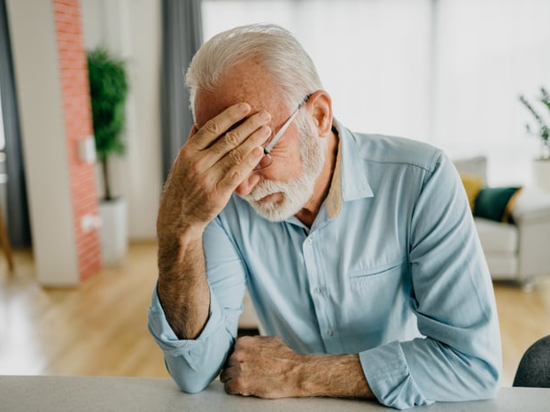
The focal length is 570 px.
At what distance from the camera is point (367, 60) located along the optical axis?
5919 millimetres

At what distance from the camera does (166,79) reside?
5877mm

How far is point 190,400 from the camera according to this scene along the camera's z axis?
1024 millimetres

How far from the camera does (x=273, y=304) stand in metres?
1.32

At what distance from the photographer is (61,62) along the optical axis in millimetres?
4213

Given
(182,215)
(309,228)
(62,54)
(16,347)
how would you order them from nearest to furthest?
(182,215) → (309,228) → (16,347) → (62,54)

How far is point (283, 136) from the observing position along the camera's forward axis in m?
1.13

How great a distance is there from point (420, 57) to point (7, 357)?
4.69 meters

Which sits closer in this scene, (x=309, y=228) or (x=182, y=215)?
(x=182, y=215)

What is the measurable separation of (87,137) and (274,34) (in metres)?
3.84

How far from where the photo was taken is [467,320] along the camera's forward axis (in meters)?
1.09

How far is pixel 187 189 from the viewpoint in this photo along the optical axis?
1.03m

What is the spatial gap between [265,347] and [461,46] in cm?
537

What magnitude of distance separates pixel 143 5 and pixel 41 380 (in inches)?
210

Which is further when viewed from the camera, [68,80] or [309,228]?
[68,80]

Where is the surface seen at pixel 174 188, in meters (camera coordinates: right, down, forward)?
(-0.19, -0.03, 1.05)

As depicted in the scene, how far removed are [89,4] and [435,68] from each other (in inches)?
139

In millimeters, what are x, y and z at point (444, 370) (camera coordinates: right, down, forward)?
(306, 299, 1028)

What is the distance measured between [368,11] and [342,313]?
16.8 feet

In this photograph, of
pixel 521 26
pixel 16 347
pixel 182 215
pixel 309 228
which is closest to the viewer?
pixel 182 215

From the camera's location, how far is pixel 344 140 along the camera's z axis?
130cm

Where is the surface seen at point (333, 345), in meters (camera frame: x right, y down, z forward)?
(0.13, 0.32, 1.30)
